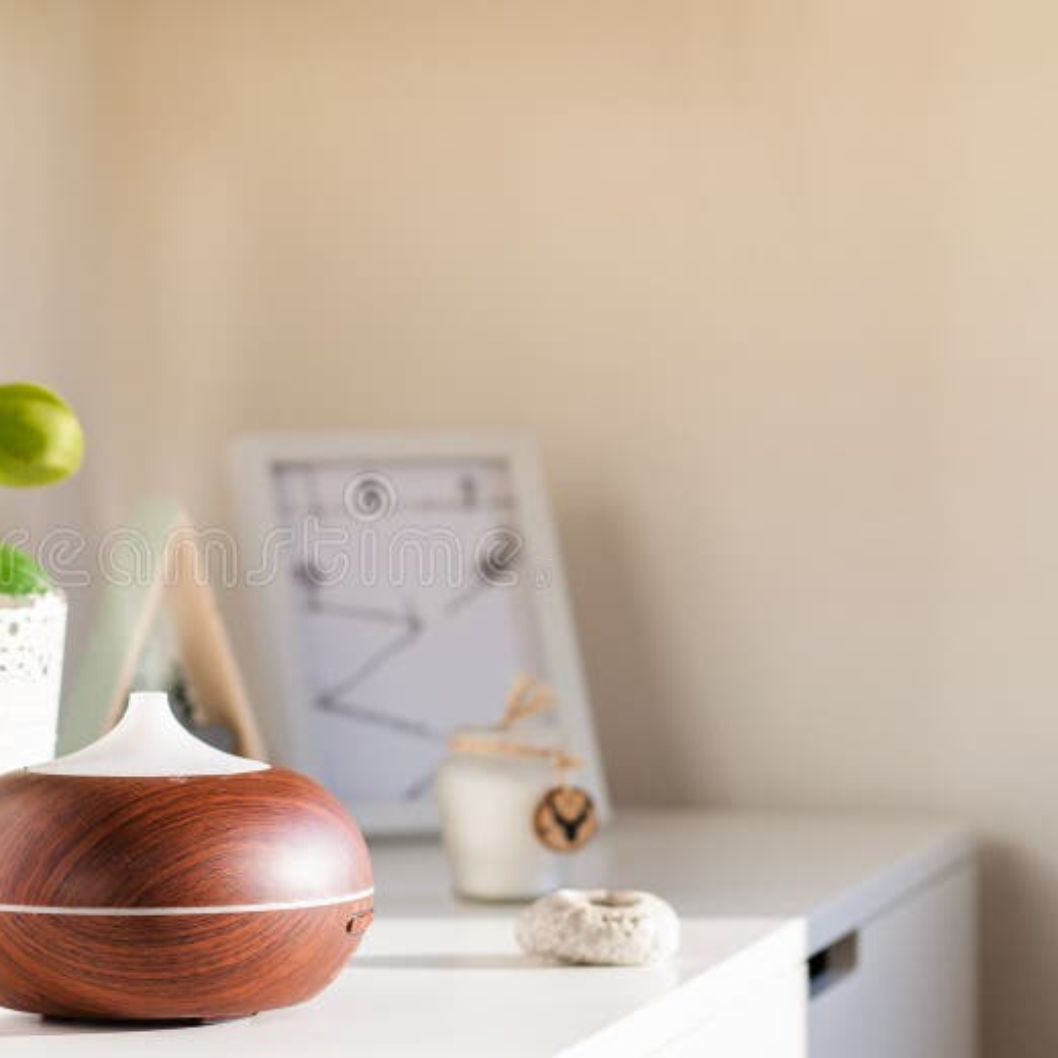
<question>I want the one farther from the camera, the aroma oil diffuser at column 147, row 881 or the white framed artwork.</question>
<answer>The white framed artwork lies farther out.</answer>
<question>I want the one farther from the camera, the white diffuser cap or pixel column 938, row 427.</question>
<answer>Pixel column 938, row 427 lies farther out.</answer>
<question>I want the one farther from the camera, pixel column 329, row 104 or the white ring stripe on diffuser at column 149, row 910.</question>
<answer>Pixel column 329, row 104 lies farther out.</answer>
